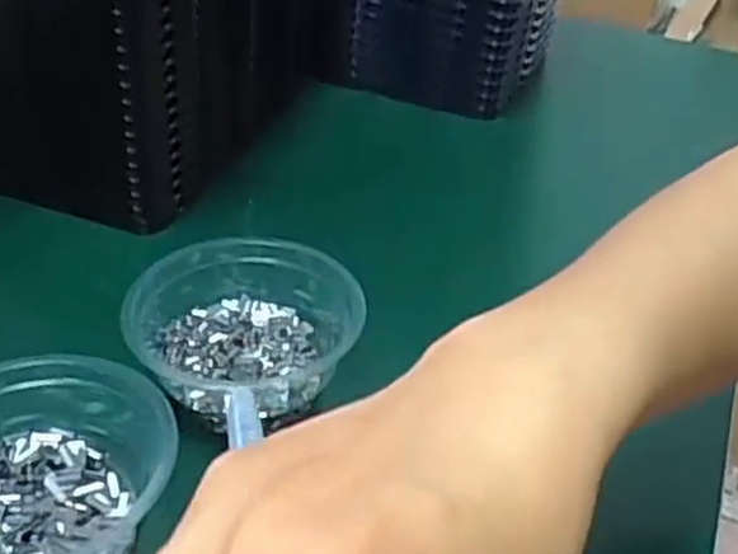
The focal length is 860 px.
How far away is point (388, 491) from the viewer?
167 millimetres

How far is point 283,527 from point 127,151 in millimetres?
389

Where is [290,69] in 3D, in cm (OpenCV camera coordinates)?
(-6.2, -16.5, 68.5)

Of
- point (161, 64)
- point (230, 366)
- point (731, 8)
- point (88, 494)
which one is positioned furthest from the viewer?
point (731, 8)

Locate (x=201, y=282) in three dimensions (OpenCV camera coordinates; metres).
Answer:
(-0.088, 0.003, 0.456)

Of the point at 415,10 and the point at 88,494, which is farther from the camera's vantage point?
the point at 415,10

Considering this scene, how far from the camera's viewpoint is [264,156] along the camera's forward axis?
2.278ft

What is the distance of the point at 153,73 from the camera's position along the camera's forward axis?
1.619ft

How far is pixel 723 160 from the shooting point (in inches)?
12.44

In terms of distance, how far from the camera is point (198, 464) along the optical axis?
1.327 feet

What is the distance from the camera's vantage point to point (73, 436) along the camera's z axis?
0.38m

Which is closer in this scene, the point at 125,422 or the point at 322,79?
the point at 125,422

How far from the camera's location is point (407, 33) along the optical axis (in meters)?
0.69

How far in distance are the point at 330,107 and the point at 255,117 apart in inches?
2.71

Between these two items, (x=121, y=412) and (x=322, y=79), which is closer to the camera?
(x=121, y=412)

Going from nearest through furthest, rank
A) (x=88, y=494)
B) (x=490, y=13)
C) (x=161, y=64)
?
(x=88, y=494)
(x=161, y=64)
(x=490, y=13)

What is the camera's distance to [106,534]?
361 millimetres

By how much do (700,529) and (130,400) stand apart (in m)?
0.25

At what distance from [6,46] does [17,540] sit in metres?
0.28

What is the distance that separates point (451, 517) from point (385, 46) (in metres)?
0.58

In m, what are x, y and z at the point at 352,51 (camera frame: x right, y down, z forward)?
(-0.013, -0.183, 0.702)

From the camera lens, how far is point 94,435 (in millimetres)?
381
